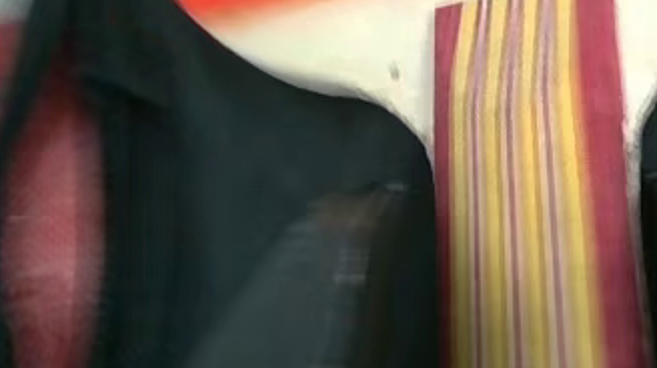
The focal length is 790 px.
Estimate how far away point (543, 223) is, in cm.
9.3
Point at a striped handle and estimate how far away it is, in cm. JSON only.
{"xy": [535, 303], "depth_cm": 8.9}
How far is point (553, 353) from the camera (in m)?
0.086
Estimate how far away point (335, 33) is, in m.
0.120
